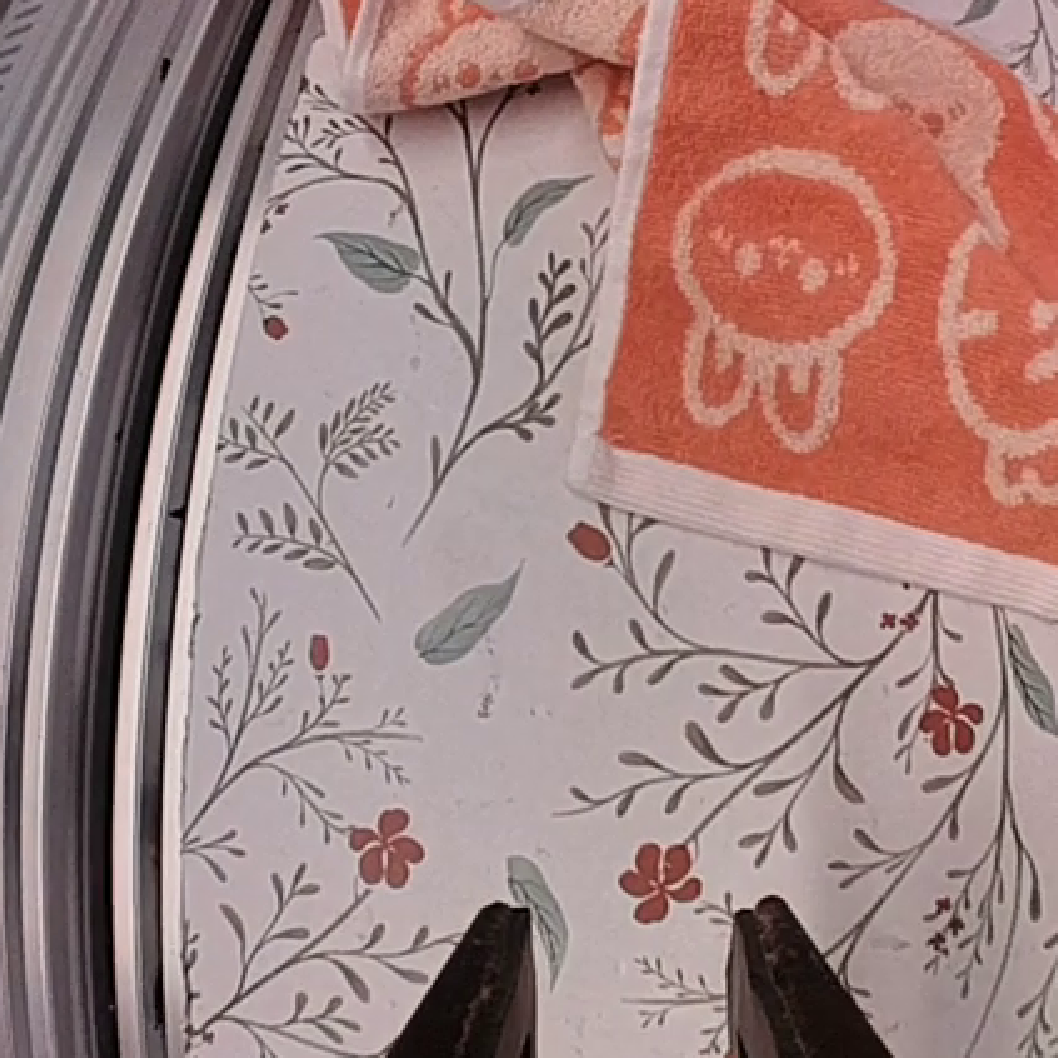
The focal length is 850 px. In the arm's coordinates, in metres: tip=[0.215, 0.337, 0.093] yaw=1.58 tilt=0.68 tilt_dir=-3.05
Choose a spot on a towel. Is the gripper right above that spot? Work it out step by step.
Towel: pixel (904, 343)
Where the gripper would land: (659, 832)
Offset right in the picture ≈ 0.056 m
Offset up in the picture ≈ 0.098 m
Picture right, in the arm's axes = (cos(yaw), sin(yaw)) = (cos(1.58), sin(1.58)) = (-0.009, 1.000)
Picture up, in the arm's axes = (-sin(yaw), cos(yaw)) = (-1.000, -0.009)
Move = offset right * picture right + offset up * picture up = 0.056 * (-0.009, 1.000) + 0.098 * (-1.000, -0.009) = (-0.099, 0.055) m
Target = tip + move = (0.215, 0.337) + (-0.099, 0.055) = (0.116, 0.392) m
Length of the move = sqrt((-0.099)^2 + 0.055^2) = 0.113 m
Lined up (within 0.02 m)? 0.113 >= 0.02, so no
